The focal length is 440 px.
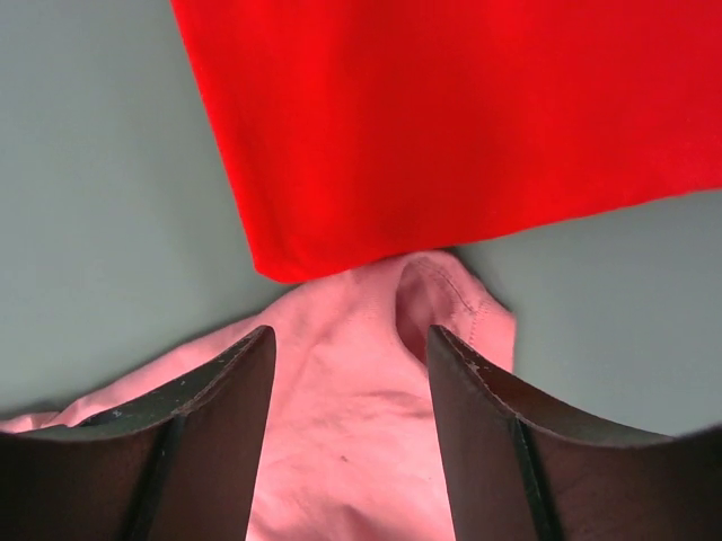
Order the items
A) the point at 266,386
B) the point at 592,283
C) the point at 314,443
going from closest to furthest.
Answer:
the point at 266,386, the point at 592,283, the point at 314,443

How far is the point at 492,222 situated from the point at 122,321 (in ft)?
0.666

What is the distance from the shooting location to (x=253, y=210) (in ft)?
0.541

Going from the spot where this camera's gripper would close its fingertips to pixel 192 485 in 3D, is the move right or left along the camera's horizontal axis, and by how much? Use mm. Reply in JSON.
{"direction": "left", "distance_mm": 25}

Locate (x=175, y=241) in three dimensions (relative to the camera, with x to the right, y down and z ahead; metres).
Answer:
(-0.091, -0.016, 0.215)

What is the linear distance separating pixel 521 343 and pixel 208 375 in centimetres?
13.9

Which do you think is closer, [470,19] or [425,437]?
[470,19]

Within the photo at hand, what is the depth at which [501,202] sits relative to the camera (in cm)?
15.3

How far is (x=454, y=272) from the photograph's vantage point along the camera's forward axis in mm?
183

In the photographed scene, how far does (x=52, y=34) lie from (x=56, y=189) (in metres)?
0.072

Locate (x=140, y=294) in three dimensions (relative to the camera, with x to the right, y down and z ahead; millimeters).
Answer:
(-117, 11, 233)

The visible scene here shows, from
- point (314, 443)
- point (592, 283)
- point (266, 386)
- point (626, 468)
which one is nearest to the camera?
point (626, 468)

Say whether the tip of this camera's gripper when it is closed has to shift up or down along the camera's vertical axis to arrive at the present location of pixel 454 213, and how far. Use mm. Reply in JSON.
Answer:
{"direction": "up", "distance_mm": 42}

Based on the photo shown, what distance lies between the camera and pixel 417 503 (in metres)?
0.225

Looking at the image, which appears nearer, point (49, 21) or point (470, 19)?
point (470, 19)

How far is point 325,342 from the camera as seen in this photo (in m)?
0.205

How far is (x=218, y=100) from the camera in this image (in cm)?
15.6

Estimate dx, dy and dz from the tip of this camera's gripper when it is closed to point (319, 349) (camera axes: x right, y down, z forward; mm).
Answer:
(-16, 16, 60)

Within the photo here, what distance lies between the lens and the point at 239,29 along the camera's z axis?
0.147 m

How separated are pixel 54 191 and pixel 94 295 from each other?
58 millimetres

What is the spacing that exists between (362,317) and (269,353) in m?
0.058

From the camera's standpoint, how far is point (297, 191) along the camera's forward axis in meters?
0.163

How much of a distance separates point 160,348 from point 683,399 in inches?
9.93

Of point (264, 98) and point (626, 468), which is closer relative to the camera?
point (626, 468)

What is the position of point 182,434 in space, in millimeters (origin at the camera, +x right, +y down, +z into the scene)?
(-28, 25, 69)

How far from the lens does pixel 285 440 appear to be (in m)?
0.235

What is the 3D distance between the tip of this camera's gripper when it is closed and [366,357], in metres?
0.054
